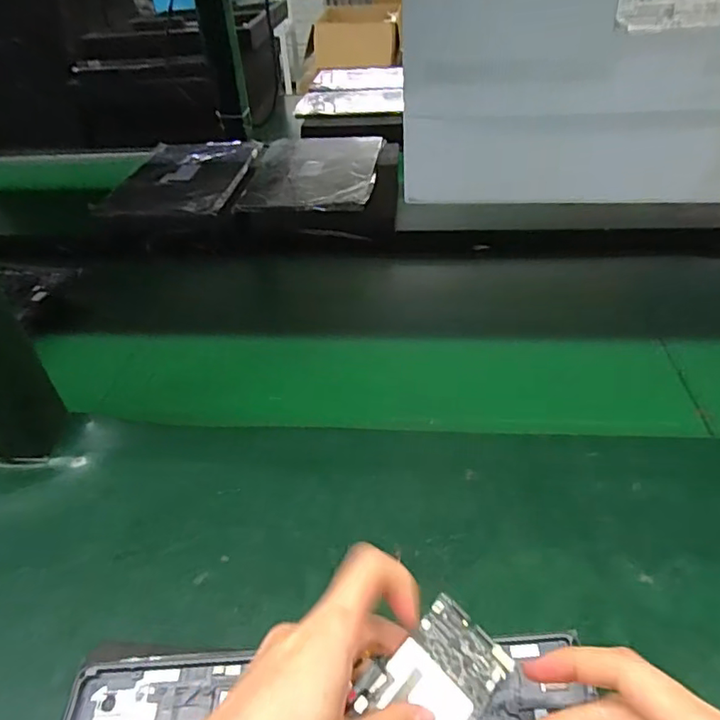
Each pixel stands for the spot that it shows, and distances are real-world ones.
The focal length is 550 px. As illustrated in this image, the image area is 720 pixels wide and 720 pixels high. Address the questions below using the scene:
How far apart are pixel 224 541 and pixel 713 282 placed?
66.8 cm

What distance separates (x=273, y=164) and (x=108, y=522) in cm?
58.3

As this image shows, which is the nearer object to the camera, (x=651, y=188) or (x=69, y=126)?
(x=651, y=188)

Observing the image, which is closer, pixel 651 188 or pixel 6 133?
pixel 651 188

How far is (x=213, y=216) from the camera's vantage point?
0.704 m

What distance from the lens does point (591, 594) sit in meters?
0.333

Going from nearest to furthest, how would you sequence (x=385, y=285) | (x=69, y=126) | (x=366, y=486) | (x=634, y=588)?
1. (x=634, y=588)
2. (x=366, y=486)
3. (x=385, y=285)
4. (x=69, y=126)

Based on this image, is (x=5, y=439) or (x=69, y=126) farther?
(x=69, y=126)

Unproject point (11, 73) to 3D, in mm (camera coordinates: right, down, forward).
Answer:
(-633, -519, 1005)

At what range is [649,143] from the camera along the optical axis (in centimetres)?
49.9

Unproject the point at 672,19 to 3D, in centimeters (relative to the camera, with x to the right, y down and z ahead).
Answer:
(24.7, -26.9, 43.8)

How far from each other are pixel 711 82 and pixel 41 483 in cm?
62.3

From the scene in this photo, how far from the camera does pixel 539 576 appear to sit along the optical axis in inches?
13.50

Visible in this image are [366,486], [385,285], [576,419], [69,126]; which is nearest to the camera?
[366,486]

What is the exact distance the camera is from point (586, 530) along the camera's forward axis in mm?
363

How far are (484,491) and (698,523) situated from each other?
139 mm

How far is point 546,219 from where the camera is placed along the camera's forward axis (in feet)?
2.532

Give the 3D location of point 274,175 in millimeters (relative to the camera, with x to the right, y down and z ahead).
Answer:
(-121, -261, 782)

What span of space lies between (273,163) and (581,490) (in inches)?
25.19

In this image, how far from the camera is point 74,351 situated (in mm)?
537

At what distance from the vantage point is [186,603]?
0.342m

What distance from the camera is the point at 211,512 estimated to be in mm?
392

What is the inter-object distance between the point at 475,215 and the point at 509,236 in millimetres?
57
